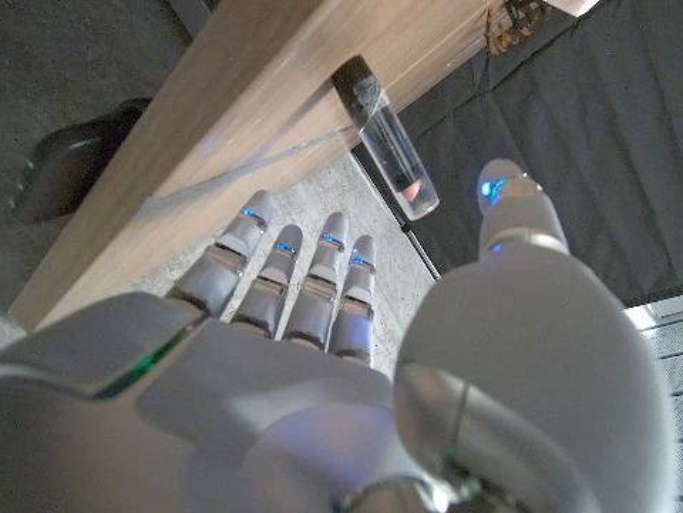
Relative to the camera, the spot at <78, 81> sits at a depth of 38.2 cm.
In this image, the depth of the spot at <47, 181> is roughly 14.8 cm.
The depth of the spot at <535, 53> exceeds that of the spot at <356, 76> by 55.6 cm.
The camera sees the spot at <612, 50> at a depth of 66.0 cm.
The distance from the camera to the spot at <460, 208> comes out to 95.1 cm.
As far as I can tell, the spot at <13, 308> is 25.1 cm from the camera.
